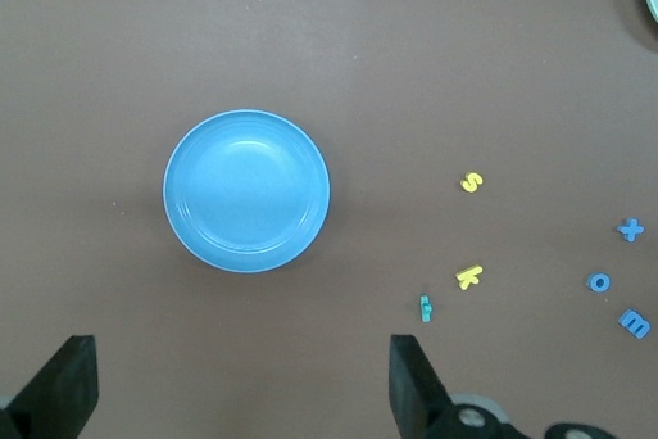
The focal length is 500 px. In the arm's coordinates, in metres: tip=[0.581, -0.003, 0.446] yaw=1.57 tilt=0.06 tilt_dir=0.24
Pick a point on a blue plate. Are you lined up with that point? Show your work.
Blue plate: pixel (248, 177)
Where the gripper would land: (262, 157)
Offset right in the image: about -0.019 m
Offset up in the image: about -0.025 m
Image right, in the arm's axes = (cos(yaw), sin(yaw)) = (cos(1.57), sin(1.57)) = (0.001, 1.000)
Image up, in the arm's axes = (-sin(yaw), cos(yaw)) = (-1.000, 0.001)
Move = offset right * image right + offset up * image up = -0.019 * (0.001, 1.000) + (-0.025) * (-1.000, 0.001) = (0.025, -0.019) m
Goal = tip + move = (0.581, -0.003) + (0.025, -0.019) = (0.606, -0.022) m
Length of the move = sqrt(0.025^2 + (-0.019)^2) = 0.031 m
Lined up (within 0.02 m)? 0.031 >= 0.02, so no
